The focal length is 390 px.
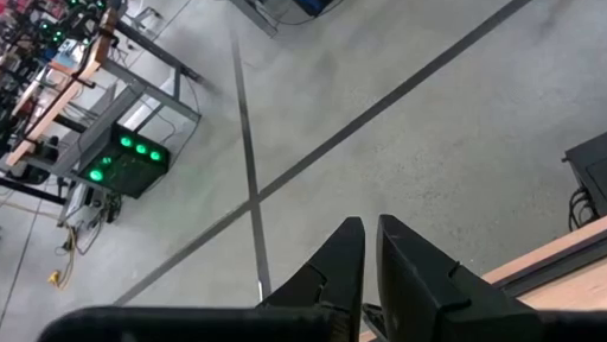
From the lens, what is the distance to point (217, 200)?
2.52 meters

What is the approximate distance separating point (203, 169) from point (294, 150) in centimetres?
91.6

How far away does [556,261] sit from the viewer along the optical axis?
0.38m

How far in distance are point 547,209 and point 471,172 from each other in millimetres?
302

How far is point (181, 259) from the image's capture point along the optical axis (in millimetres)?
2500

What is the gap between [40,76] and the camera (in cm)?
306.1

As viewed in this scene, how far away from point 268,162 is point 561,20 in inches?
63.64

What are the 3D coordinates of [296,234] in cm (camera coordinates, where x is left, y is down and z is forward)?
(2.9, 31.4, 190.9)

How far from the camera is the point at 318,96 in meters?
2.28

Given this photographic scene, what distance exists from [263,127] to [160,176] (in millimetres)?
1171

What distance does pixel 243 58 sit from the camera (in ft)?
10.42

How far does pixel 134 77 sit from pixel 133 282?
1452 mm

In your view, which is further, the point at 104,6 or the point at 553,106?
the point at 104,6

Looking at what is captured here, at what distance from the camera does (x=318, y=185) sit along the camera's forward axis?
195.1 centimetres

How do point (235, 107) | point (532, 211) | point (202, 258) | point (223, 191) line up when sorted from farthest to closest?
point (235, 107) > point (223, 191) > point (202, 258) > point (532, 211)

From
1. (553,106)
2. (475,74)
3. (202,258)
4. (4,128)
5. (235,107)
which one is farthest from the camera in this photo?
(4,128)

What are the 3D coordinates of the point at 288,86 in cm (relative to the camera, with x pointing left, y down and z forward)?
(9.4, -56.0, 255.4)

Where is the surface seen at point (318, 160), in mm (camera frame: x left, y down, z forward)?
(-82, -53, 2032)

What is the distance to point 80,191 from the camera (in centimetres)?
377.7

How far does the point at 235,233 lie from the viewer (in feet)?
7.37

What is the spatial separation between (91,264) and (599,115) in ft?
11.94

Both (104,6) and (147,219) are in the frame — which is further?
(104,6)

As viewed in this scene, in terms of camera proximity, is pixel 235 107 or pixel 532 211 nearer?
pixel 532 211
